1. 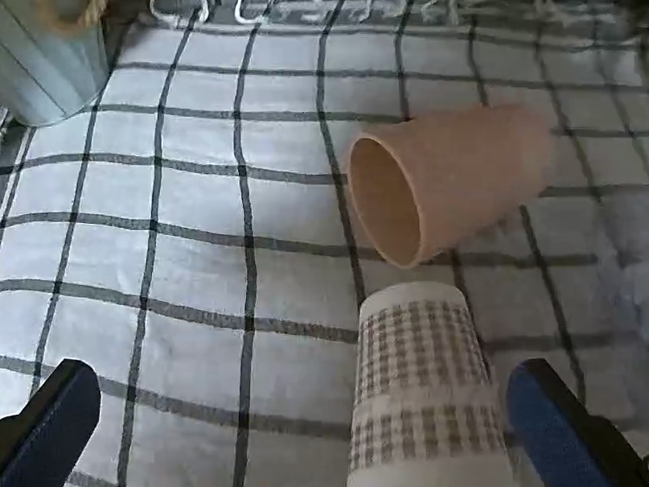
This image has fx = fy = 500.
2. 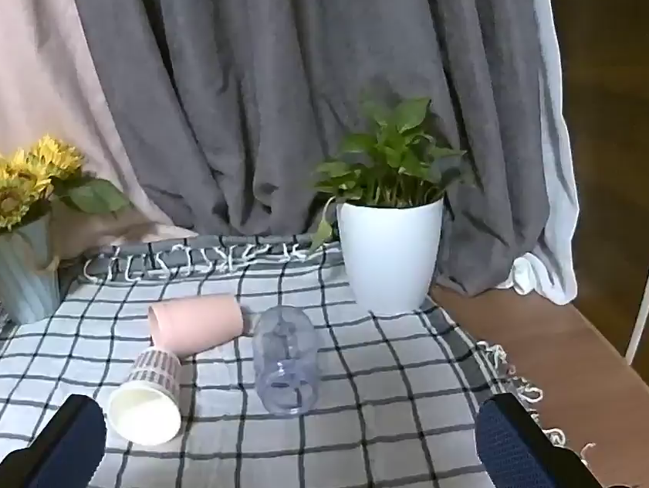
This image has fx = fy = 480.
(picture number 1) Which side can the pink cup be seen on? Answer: right
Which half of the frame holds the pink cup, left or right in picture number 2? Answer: left
